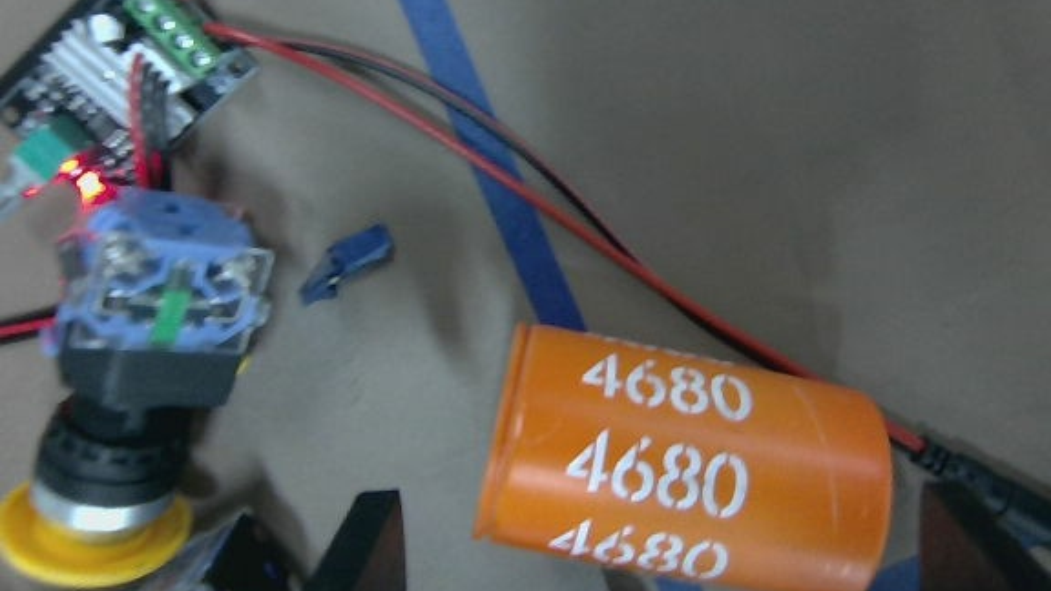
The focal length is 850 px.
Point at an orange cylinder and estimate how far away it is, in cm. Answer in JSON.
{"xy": [643, 458], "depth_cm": 16.3}
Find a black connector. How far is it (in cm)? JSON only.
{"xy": [1031, 517], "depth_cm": 20.7}
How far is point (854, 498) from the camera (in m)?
0.17
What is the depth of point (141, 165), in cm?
18.3
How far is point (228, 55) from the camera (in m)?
0.19
